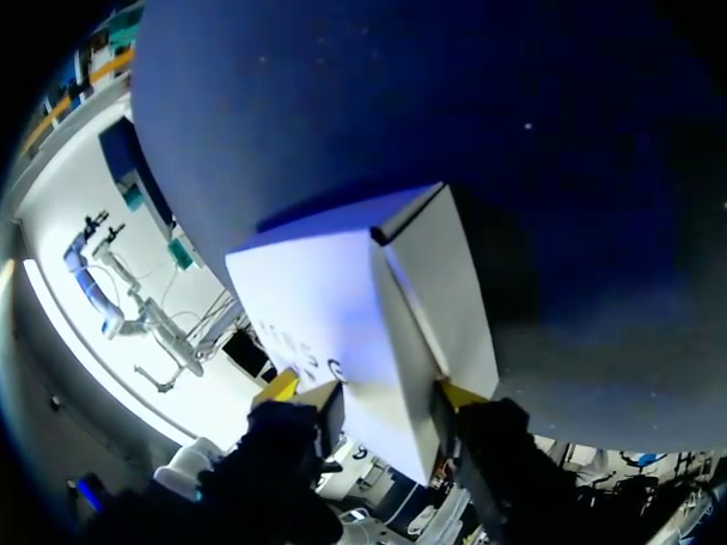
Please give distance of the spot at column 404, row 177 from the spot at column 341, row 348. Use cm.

Around 7.4 centimeters.

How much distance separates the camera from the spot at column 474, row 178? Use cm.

Around 7.5 centimeters.

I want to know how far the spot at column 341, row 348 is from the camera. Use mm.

Around 101 millimeters.

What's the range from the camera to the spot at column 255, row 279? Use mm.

Around 155 millimeters.

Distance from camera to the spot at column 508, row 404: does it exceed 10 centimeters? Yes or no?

No.

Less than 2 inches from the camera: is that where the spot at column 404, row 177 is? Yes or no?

No.

